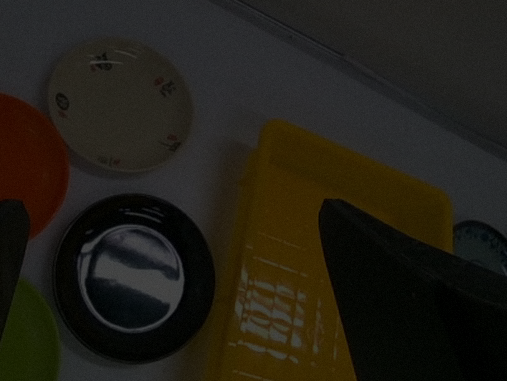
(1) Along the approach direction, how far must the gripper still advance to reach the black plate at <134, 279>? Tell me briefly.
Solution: Still 4.5 inches.
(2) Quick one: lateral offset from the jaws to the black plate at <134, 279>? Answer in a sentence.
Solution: I'd say 1.8 inches left.
